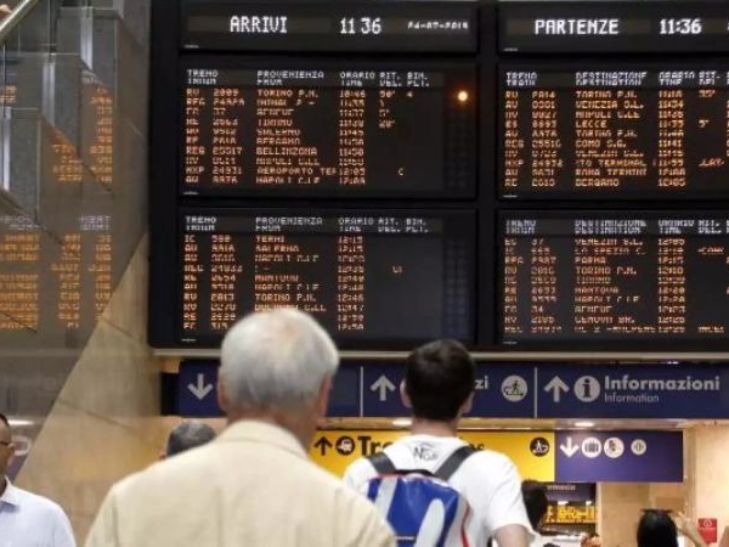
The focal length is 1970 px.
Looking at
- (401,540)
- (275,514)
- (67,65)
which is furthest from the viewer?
(67,65)

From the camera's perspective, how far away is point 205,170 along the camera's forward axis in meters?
11.4

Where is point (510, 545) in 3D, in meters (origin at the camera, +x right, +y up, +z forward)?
(0.35, -0.65, 4.73)

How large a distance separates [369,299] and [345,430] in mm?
2869

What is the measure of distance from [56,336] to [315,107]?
2.35m

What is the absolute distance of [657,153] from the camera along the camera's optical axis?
11193 millimetres

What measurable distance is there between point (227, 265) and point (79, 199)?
124 cm

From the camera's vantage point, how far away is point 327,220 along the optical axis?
11.3 m

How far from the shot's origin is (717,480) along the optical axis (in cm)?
1676

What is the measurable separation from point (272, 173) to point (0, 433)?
5.08 m

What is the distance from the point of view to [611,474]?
551 inches

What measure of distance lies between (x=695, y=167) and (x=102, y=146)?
3.34 meters

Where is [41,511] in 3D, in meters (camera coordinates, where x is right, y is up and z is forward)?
(-1.03, -0.76, 6.32)

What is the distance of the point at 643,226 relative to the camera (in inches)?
440

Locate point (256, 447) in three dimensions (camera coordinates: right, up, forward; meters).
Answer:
(-0.17, -0.27, 3.10)

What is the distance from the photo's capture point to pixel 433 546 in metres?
4.52

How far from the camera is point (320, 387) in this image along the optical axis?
3.18 m

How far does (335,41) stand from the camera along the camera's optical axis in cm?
1143

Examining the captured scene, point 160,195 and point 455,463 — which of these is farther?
point 160,195

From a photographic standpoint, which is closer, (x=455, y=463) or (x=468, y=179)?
(x=455, y=463)

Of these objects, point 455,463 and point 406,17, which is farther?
point 406,17

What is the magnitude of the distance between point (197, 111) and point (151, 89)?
1.23ft

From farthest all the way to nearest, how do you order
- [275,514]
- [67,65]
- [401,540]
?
1. [67,65]
2. [401,540]
3. [275,514]
